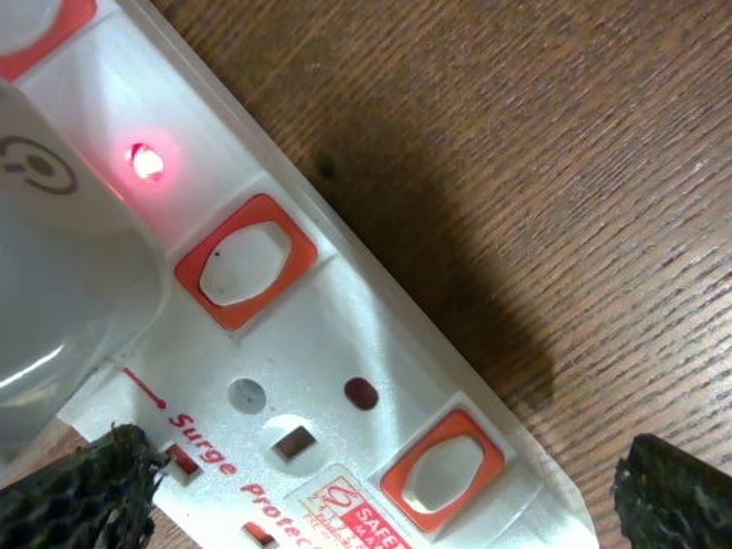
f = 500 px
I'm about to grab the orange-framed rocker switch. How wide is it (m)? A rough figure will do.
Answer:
0.02 m
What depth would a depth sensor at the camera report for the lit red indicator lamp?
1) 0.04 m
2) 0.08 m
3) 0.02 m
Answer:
2
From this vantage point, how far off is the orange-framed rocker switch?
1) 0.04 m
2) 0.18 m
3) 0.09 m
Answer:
3
